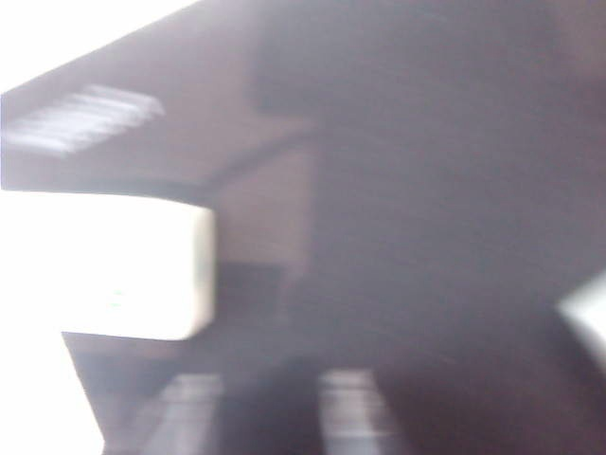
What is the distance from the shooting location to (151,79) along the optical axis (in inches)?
4.95

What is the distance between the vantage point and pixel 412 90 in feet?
0.39

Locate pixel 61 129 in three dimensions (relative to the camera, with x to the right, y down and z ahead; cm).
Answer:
(-7.5, -3.0, 12.9)

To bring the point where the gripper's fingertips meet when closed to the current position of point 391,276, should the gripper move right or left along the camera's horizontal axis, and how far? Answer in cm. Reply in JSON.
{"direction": "right", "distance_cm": 3.2}

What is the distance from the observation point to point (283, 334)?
4.93 inches

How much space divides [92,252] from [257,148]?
51 millimetres

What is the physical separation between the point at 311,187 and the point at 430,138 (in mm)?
35

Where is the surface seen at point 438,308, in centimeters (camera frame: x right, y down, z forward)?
(3.5, 2.2, 11.9)

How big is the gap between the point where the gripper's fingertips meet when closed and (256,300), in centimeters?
3.6

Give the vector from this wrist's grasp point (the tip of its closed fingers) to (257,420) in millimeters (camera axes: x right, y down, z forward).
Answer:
(-7, 19, 32)

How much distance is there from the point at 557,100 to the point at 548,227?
3.4 centimetres

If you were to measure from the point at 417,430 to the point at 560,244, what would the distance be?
6.4 centimetres

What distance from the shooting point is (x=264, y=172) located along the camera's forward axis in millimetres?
123

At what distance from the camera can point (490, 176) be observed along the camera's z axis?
0.382 feet

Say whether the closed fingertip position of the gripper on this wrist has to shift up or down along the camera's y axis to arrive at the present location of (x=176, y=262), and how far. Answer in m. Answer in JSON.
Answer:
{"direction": "up", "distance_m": 0.030}

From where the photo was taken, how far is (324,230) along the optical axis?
0.12 m

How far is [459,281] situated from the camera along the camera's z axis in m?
0.12

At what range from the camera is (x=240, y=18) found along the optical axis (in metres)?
0.12

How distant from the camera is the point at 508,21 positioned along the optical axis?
11.4 centimetres

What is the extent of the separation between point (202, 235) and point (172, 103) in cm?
4.0

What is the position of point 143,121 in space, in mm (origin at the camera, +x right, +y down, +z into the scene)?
(-49, -31, 126)
